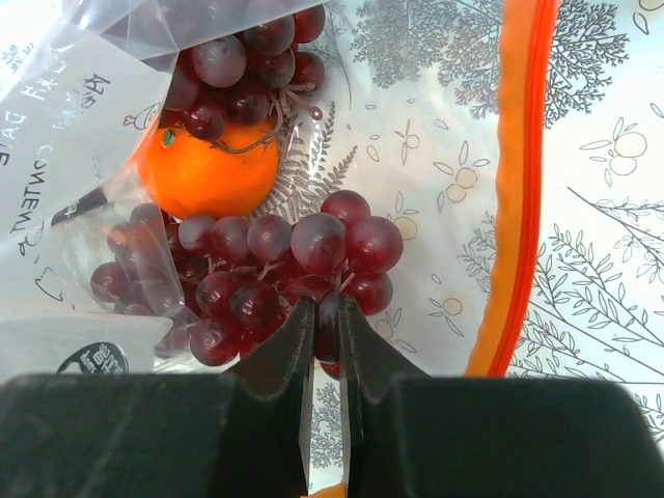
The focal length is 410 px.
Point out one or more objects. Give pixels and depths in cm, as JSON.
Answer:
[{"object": "small orange fruit", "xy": [206, 171], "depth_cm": 20.1}]

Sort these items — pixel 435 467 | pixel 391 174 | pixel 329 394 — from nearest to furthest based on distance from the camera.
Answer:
pixel 435 467 < pixel 391 174 < pixel 329 394

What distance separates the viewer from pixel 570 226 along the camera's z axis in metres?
0.163

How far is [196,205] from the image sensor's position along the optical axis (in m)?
0.208

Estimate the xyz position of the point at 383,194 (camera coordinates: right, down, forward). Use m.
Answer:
(0.025, -0.029, 0.203)

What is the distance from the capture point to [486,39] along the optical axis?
0.177 meters

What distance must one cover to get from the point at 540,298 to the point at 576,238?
0.093ft

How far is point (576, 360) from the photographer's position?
164 mm

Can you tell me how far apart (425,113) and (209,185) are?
4.37 inches

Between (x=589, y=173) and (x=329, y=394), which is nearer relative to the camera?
(x=589, y=173)

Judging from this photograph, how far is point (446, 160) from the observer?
0.187m

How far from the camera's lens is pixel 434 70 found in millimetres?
188

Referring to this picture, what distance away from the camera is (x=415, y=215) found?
0.195 meters

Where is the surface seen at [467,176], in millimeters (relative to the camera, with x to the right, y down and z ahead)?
(61, -34, 183)

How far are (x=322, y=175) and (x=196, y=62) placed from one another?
0.273ft

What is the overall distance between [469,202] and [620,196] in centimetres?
5.7

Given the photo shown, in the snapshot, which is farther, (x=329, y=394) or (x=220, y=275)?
(x=329, y=394)

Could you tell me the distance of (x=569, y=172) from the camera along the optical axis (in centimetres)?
16.3
